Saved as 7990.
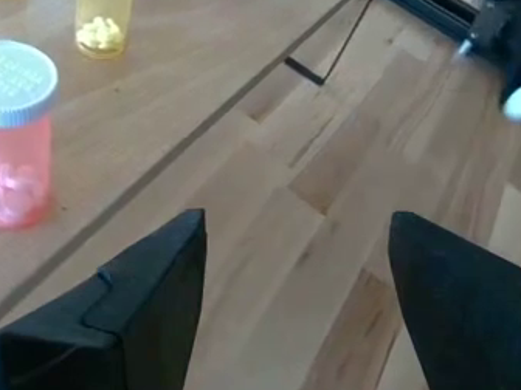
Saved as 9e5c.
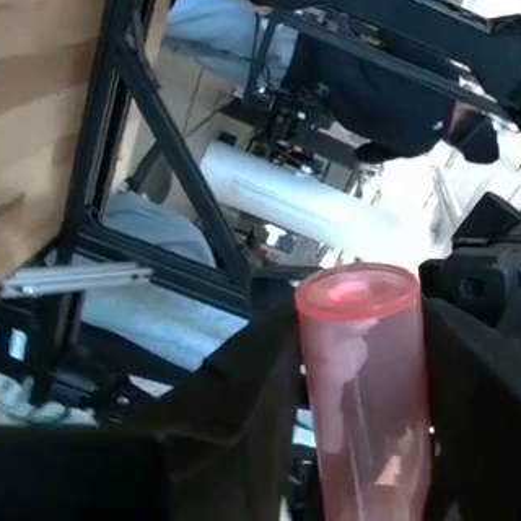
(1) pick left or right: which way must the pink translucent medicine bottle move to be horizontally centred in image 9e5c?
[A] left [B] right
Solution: A
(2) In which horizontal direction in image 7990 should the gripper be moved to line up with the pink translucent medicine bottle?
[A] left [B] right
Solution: A
